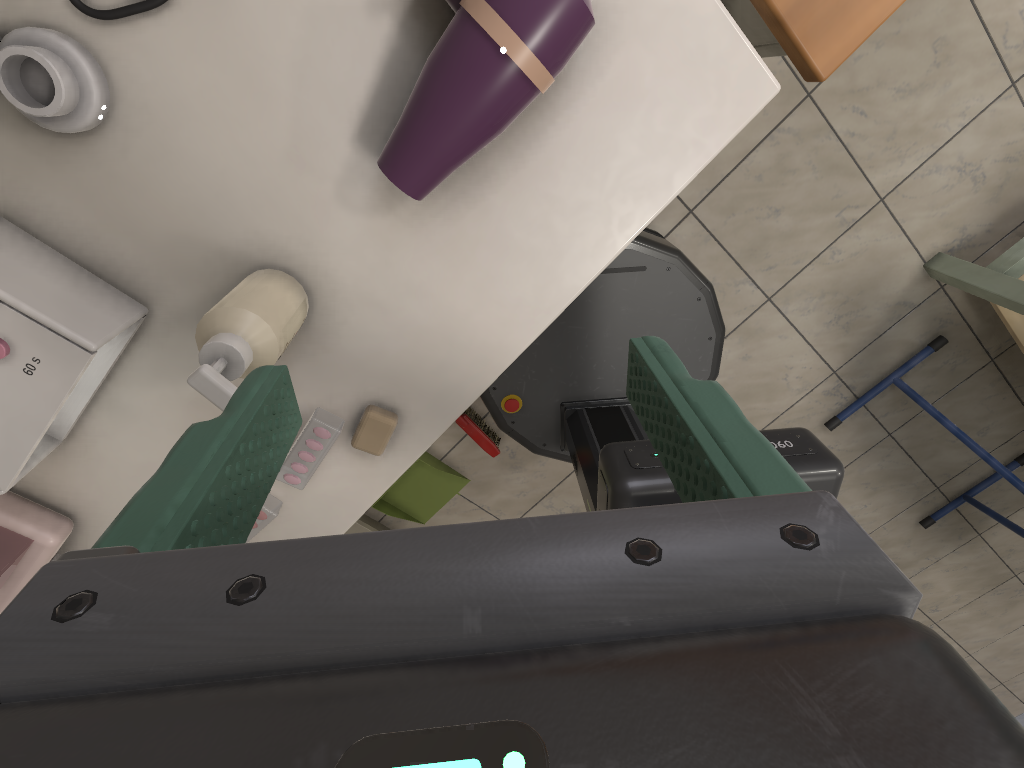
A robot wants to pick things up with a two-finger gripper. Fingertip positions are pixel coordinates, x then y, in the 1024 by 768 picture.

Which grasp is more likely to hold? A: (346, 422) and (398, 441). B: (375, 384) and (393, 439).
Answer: A

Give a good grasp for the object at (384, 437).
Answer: [[349, 416], [400, 435]]

